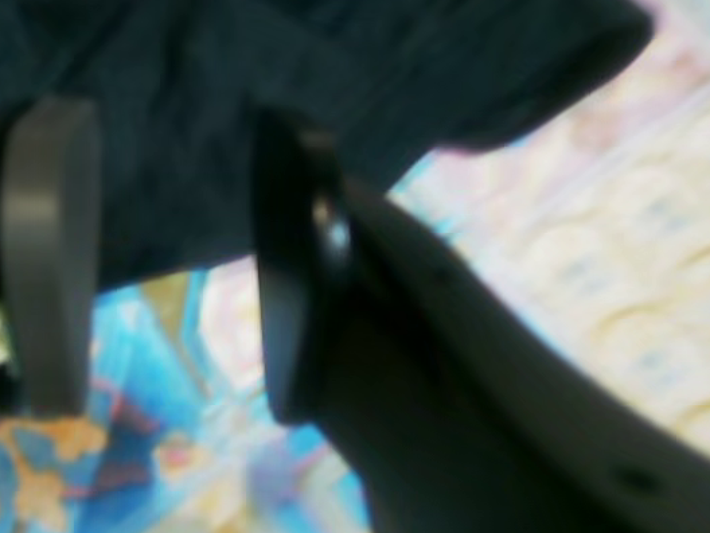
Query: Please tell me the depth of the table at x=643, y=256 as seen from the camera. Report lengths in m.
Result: 0.216 metres
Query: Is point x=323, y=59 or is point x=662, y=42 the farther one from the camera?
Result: point x=662, y=42
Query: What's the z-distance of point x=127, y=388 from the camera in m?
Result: 0.183 metres
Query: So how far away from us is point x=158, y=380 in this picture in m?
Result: 0.185 metres
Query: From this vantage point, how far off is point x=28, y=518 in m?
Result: 0.173 metres
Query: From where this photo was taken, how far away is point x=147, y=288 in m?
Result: 0.178 metres
